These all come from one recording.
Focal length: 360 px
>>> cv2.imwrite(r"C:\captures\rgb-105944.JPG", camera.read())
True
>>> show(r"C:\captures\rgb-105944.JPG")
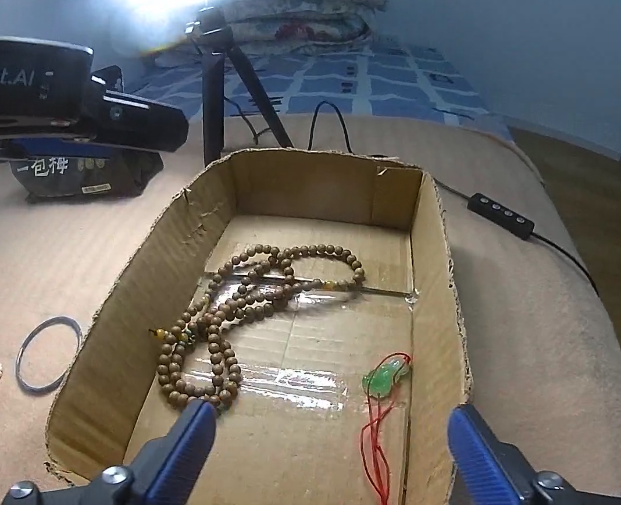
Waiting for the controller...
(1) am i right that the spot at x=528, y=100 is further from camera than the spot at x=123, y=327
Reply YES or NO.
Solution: YES
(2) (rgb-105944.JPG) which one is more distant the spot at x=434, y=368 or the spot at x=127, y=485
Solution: spot at x=434, y=368
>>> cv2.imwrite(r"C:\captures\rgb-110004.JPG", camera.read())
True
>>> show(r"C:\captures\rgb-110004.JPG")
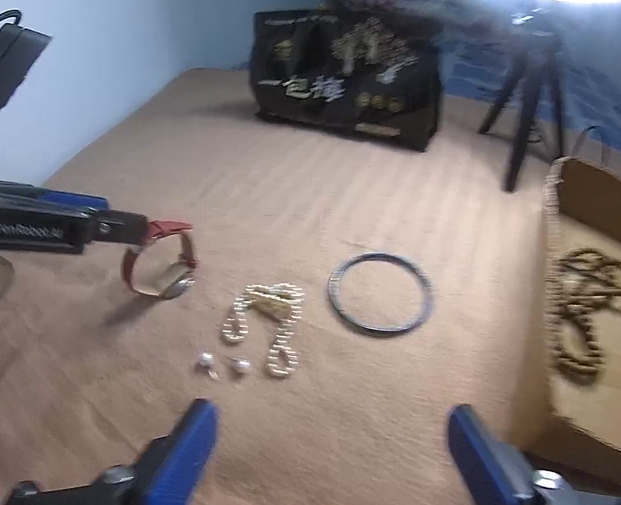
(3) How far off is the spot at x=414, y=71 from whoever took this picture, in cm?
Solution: 33.0
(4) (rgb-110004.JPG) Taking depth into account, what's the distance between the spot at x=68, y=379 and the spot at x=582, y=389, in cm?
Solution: 36.0
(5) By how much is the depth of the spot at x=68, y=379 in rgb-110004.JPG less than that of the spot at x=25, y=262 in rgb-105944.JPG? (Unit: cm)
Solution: 8.9
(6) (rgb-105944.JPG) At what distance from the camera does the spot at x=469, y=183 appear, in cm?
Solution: 37.0
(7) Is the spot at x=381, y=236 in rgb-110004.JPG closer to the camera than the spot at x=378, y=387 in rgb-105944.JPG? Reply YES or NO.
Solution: NO
